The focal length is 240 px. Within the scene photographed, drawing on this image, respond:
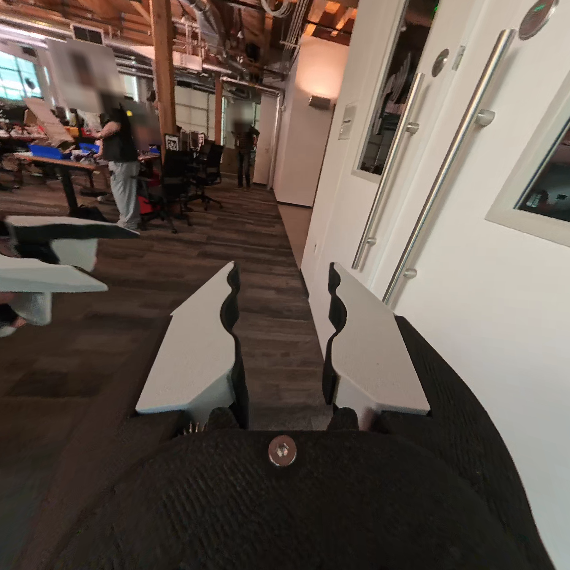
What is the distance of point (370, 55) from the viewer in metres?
1.458

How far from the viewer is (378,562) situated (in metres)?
0.037

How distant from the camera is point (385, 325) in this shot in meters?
0.088

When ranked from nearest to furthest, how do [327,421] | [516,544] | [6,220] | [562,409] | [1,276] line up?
[516,544], [1,276], [6,220], [562,409], [327,421]

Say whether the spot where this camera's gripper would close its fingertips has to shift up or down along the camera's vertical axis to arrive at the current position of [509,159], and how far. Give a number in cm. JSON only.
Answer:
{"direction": "up", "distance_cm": 29.0}

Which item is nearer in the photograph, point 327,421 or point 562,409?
point 562,409

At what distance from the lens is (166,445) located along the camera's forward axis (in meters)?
0.052

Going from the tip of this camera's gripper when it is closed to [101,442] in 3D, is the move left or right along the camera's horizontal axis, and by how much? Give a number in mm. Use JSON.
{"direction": "left", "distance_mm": 42}

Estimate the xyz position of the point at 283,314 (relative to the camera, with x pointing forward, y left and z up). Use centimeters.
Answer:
(205.7, 1.7, -25.7)

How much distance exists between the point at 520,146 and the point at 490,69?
0.211 metres

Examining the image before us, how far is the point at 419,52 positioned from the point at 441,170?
0.718 meters

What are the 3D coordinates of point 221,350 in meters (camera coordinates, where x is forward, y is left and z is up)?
(0.078, 0.021, -0.021)

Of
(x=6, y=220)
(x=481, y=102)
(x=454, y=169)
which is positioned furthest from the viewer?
(x=454, y=169)

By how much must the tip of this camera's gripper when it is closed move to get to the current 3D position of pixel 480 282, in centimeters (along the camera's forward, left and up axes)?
(47.1, -51.0, -0.8)

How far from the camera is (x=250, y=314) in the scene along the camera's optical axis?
1.991 metres

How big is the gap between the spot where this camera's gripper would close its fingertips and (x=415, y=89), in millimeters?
1088

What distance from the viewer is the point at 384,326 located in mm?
88

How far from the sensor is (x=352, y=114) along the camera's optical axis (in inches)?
65.22

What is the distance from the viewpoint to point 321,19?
4121 mm

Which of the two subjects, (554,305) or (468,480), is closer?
(468,480)

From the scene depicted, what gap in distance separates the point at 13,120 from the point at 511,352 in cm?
620.8

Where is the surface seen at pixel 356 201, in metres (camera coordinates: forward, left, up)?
(1.446, -0.435, 0.507)

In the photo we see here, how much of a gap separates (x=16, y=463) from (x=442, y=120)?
6.632 feet

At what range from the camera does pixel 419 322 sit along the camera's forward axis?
81.3 centimetres

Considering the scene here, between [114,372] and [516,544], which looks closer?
[516,544]

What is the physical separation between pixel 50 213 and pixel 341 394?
4.380 meters

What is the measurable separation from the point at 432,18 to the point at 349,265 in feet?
3.498
